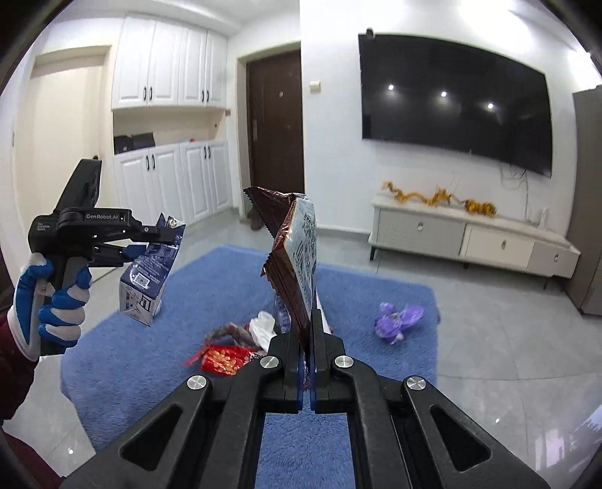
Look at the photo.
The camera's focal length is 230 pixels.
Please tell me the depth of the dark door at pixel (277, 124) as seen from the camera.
237.4cm

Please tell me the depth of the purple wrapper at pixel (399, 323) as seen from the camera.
32.8cm

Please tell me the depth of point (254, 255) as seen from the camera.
63.2cm

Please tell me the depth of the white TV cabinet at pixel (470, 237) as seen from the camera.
124.5cm

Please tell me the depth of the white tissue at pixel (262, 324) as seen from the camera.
34.3cm

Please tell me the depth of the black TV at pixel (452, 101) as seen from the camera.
107.8cm

